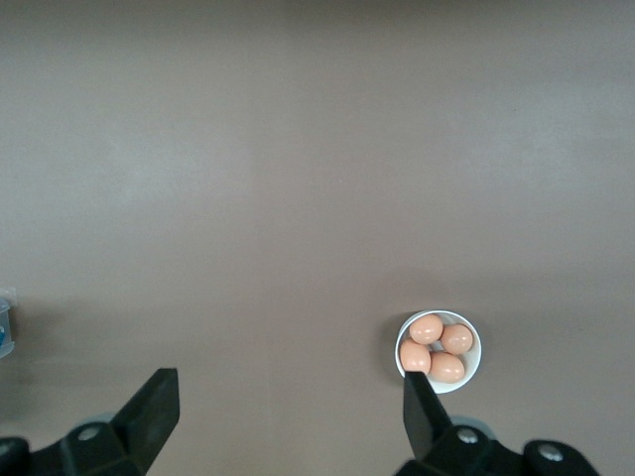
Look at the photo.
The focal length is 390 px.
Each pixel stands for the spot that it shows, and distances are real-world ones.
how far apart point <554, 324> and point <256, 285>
446 millimetres
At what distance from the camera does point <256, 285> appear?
569 millimetres
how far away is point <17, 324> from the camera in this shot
583 millimetres
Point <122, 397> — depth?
589 millimetres
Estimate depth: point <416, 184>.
553 millimetres
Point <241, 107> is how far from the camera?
547 millimetres
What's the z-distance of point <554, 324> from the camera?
567 millimetres
